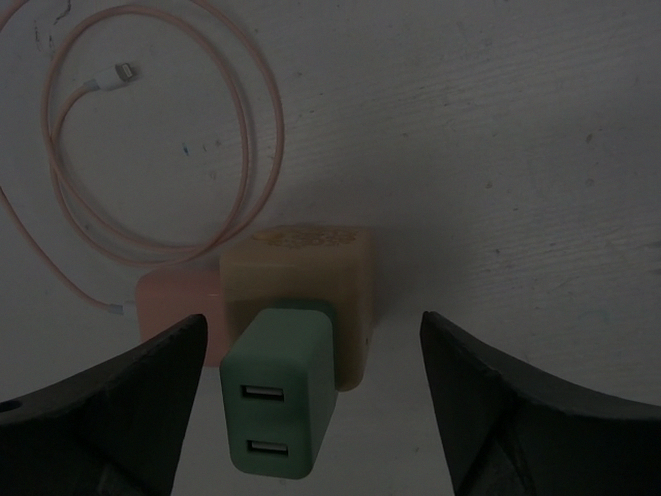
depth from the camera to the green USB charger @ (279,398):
4.3 inches
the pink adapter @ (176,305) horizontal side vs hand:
left
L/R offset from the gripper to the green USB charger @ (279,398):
left: 0.3 inches
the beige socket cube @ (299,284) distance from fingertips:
0.6 inches
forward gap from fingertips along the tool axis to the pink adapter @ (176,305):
0.7 inches
